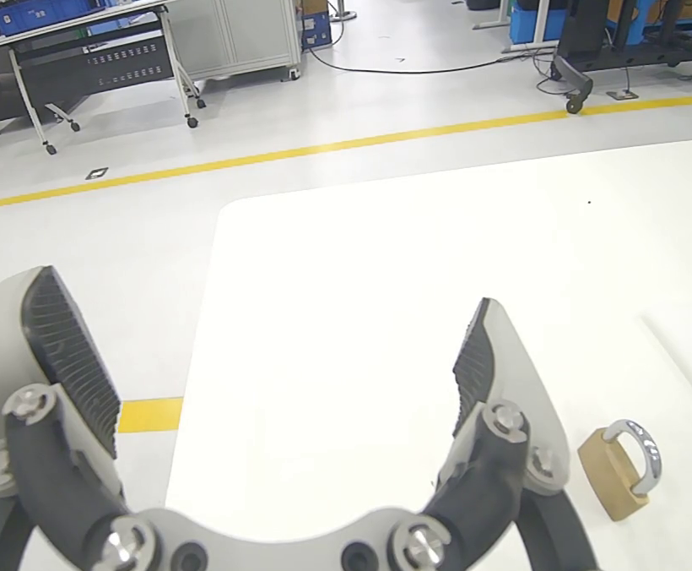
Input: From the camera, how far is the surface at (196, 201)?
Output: 177.7 centimetres
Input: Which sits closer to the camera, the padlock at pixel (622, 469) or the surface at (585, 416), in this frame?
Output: The padlock at pixel (622, 469)
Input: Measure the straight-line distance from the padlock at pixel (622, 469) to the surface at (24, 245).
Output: 219.7 centimetres
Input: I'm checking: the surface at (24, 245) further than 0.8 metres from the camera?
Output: Yes
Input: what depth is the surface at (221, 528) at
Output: 25.3 centimetres
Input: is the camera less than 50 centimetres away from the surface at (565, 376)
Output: Yes
